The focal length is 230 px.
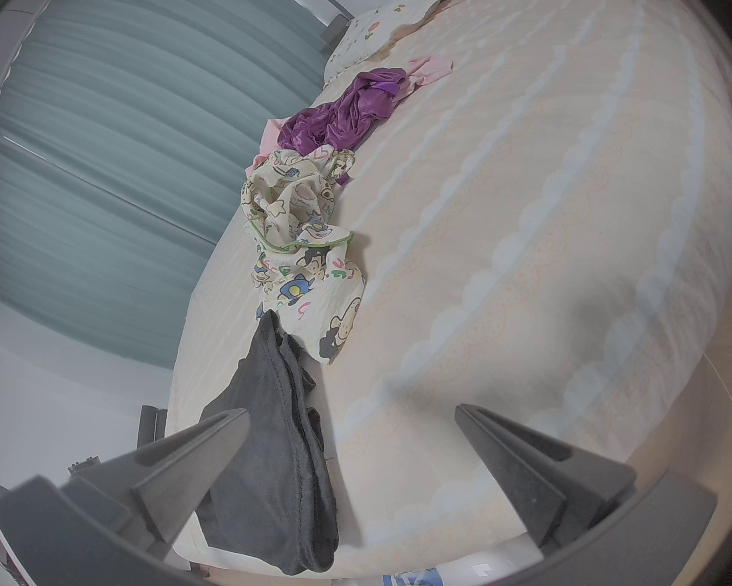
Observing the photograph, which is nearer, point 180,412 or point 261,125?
point 180,412

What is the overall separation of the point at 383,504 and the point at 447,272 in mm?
154

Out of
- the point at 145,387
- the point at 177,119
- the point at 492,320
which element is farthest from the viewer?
the point at 145,387

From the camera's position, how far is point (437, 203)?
176 mm

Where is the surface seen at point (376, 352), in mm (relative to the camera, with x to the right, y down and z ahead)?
(8, 43, 161)

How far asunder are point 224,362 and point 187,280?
167.1 centimetres

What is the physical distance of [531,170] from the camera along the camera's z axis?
0.126 m

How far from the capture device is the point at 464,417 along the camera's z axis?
0.272 ft

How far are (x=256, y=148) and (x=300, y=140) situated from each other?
1320 millimetres

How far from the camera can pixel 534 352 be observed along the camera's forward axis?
0.314ft

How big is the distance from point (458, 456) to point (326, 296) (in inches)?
5.73

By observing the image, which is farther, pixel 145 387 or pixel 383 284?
pixel 145 387

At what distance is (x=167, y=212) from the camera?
116.9 cm

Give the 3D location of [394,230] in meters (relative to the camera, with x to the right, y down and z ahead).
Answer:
(0.026, -0.056, 0.198)

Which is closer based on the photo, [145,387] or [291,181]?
[291,181]

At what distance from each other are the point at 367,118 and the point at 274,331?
0.328m

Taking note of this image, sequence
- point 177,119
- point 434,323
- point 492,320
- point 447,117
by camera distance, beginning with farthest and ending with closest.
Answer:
point 177,119
point 447,117
point 434,323
point 492,320

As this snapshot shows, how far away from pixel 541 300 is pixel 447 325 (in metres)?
0.055

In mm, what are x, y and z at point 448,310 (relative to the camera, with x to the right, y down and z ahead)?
(51, 10, 137)

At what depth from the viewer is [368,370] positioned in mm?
158

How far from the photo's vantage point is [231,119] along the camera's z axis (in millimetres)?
1064

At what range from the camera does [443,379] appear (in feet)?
0.398

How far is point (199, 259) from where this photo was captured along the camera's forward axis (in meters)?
1.474
